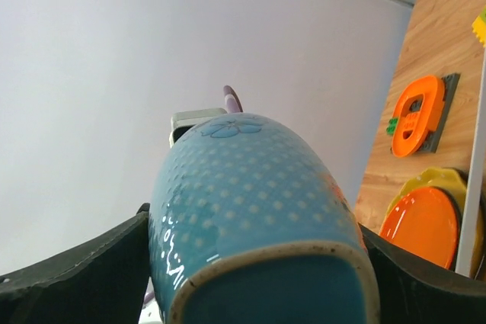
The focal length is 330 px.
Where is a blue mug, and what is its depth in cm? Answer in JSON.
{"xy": [264, 277], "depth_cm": 7.7}
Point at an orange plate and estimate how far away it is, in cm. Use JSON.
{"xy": [419, 229], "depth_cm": 42.1}
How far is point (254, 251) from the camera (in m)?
0.07
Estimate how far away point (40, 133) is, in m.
0.72
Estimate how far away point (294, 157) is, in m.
0.10
